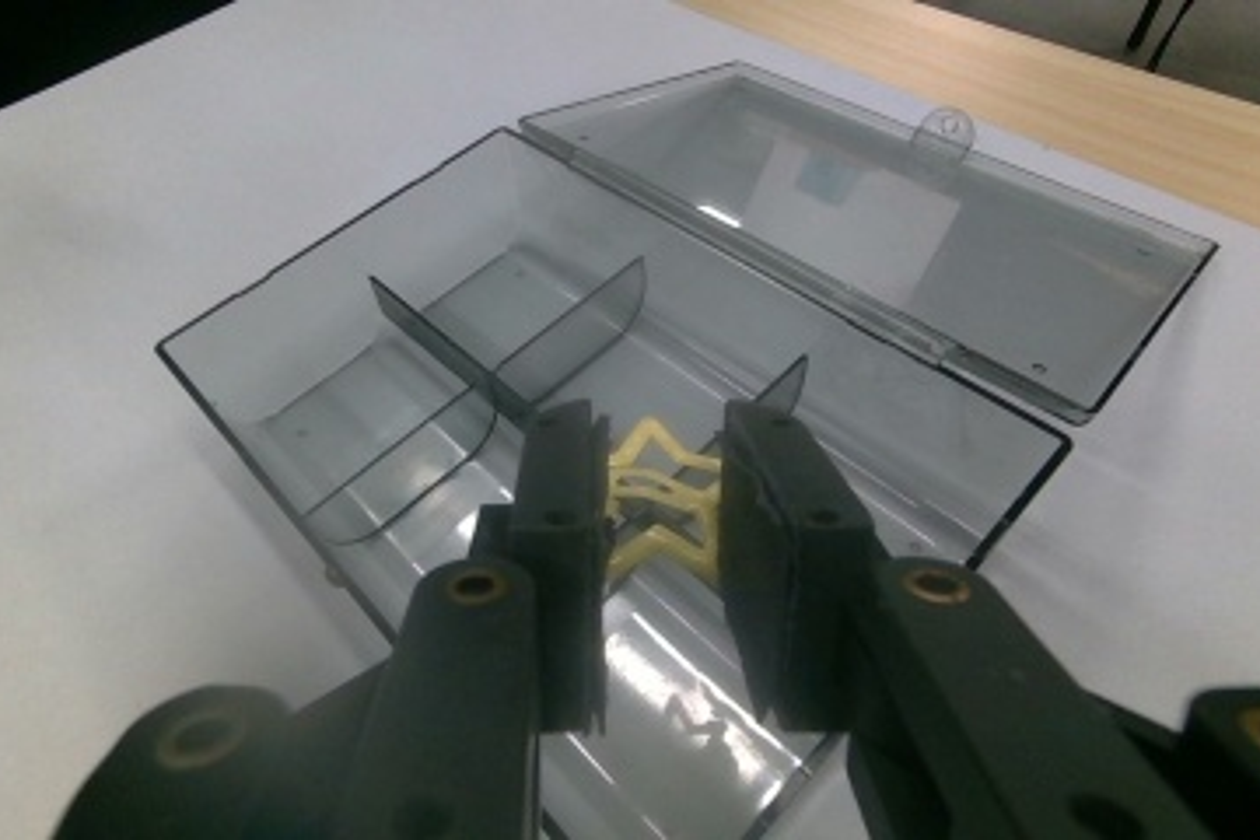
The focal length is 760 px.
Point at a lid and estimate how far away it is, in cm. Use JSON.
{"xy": [1016, 278], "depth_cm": 23.3}
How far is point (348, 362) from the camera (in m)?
0.245
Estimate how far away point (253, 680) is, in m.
0.187
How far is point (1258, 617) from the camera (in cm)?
16.8
